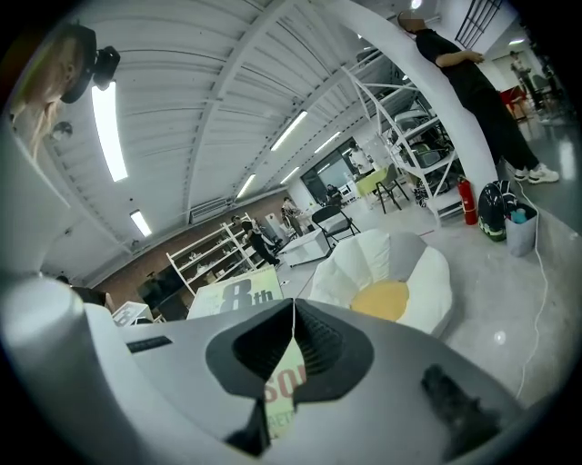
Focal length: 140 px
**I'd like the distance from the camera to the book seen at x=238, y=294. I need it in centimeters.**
About 24.8 centimeters

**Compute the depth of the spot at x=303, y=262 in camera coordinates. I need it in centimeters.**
About 278.5 centimeters

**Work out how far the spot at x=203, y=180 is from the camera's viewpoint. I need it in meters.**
About 3.277 meters

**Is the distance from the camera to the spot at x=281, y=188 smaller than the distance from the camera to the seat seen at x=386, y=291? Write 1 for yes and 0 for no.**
0

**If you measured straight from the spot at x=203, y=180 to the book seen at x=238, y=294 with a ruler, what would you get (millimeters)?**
About 4167 millimeters

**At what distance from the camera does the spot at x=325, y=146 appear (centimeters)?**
About 498.8 centimeters

